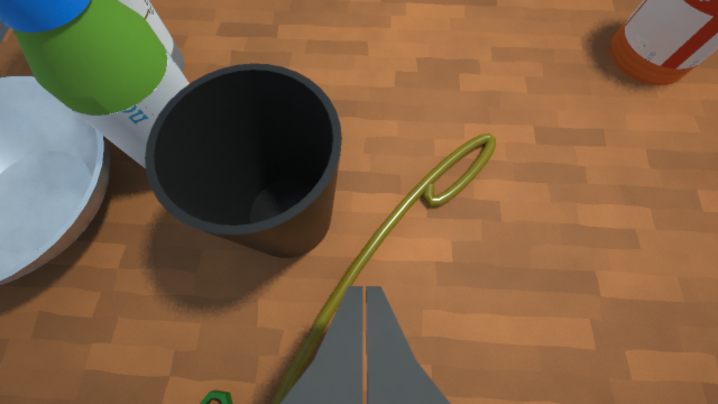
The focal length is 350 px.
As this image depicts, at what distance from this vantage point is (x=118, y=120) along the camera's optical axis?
14.5 cm

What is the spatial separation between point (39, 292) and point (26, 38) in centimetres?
13.2

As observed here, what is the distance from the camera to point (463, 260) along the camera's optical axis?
0.187 m

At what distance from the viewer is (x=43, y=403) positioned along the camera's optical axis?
16.4 cm

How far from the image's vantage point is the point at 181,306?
0.589 feet

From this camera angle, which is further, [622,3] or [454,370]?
[622,3]

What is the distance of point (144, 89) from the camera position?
0.462 ft

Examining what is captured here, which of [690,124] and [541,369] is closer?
[541,369]

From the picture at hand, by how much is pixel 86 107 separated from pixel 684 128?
1.027ft

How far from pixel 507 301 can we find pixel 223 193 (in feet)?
0.491

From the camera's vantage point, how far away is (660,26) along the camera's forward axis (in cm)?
20.0

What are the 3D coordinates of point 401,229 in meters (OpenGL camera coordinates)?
(0.023, -0.015, -0.193)

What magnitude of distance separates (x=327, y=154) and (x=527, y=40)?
182 millimetres

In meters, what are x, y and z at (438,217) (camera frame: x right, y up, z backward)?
(0.044, -0.008, -0.196)

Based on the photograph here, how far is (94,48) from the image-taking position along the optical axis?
0.404 ft

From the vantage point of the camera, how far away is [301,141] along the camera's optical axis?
0.166m
